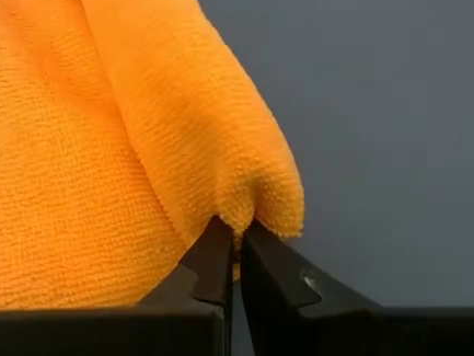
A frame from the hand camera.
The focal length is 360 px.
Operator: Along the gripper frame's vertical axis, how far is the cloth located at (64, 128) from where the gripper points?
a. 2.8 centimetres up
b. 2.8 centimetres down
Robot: a
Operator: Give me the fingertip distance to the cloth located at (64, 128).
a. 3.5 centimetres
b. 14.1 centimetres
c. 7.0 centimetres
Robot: c
